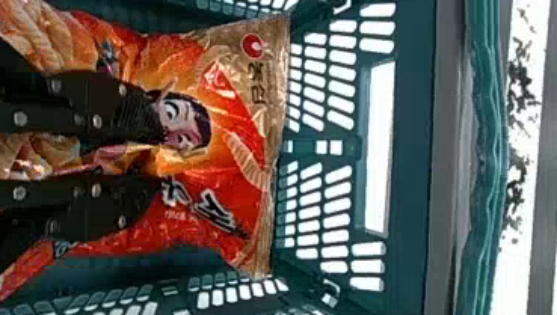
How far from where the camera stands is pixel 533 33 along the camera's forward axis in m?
1.962

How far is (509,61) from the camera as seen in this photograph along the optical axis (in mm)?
1848

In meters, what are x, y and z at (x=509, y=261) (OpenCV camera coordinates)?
(1.333, 0.604, 1.943)

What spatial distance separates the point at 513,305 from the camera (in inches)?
78.35

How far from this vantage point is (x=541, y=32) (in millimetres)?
2007

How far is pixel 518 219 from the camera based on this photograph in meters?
1.973

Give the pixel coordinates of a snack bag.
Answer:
[246, 157]

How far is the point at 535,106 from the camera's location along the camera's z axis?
200.8cm

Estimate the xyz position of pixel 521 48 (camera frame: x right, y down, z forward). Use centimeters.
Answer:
(138.2, -62.1, 190.7)

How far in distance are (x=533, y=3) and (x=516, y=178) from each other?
3.360 ft

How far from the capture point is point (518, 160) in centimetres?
194.4

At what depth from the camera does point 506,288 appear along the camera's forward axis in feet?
6.355
